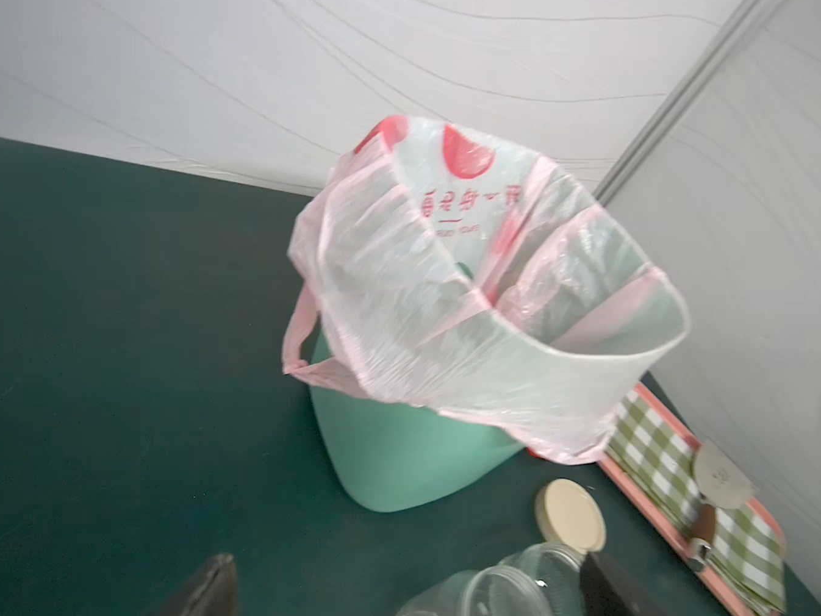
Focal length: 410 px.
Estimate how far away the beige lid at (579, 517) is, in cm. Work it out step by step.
Physical span ≈ 8.7 cm
Endpoints: (535, 501), (605, 527)
Span in pixels = √((605 − 535)² + (527 − 501)²) = 75 px
Depth = focal length × physical span / span in pixels = 410 × 8.7 / 75 = 47.6 cm
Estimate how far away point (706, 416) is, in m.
0.72
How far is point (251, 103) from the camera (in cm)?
53.0
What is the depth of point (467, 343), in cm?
20.9
